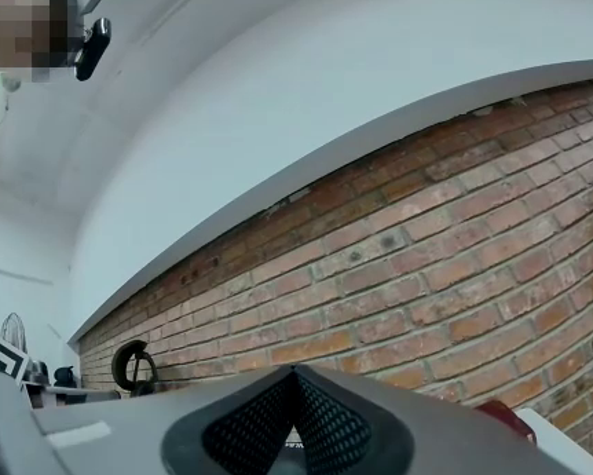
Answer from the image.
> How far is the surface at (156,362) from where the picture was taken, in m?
Around 0.699 m.
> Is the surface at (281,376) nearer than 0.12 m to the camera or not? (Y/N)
Y
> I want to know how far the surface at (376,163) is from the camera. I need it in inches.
Its depth is about 21.1 in.
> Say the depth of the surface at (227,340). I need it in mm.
566 mm or so.
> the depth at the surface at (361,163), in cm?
Maybe 55.8 cm.
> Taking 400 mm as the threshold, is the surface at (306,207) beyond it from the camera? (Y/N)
Y
